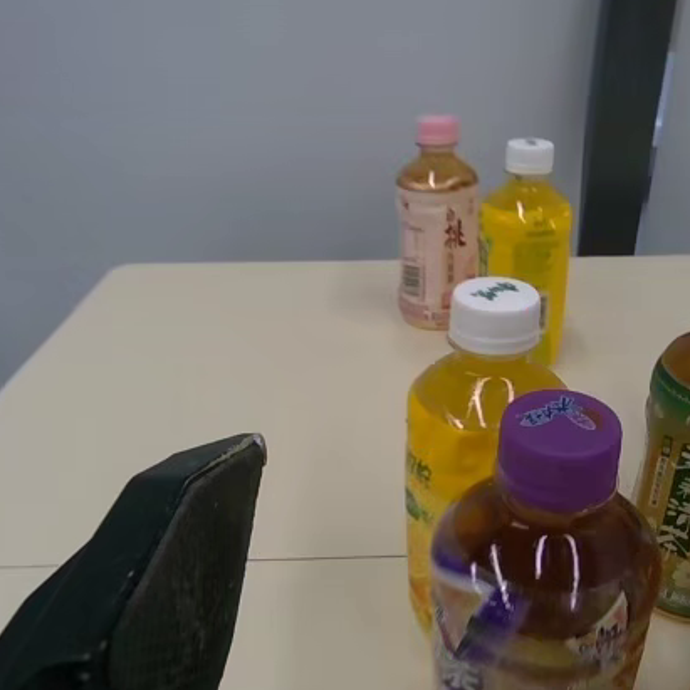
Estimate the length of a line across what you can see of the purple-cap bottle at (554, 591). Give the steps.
True size ≈ 5.8 cm
Edge pixels: (432, 591), (657, 591)
Apparent size = 657 − 432 = 225 px
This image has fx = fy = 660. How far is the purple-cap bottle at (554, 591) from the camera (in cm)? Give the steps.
Depth = focal length × true size ÷ apparent size = 660 × 5.8 ÷ 225 = 17.0 cm
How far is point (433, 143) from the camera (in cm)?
45.3
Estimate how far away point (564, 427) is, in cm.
15.6
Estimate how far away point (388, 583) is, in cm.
30.7
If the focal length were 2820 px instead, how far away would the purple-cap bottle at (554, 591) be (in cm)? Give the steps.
Depth = focal length × true size ÷ apparent size = 2820 × 5.8 ÷ 225 = 72.7 cm
